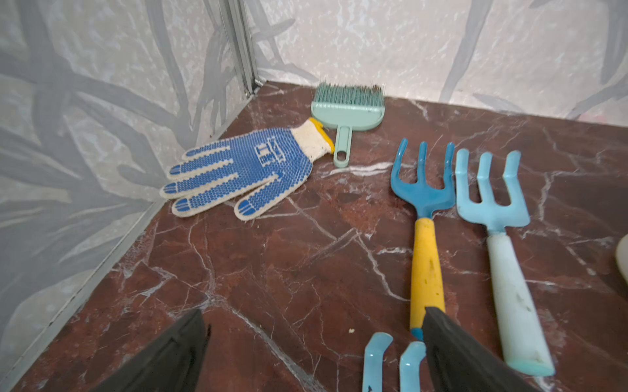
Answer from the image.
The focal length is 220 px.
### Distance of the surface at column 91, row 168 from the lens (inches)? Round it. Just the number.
10

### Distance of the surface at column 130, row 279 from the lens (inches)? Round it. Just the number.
8

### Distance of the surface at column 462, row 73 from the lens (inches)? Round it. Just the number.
15

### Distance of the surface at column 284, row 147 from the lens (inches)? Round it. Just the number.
12

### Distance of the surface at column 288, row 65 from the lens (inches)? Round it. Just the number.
17

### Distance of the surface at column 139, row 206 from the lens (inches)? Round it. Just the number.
12

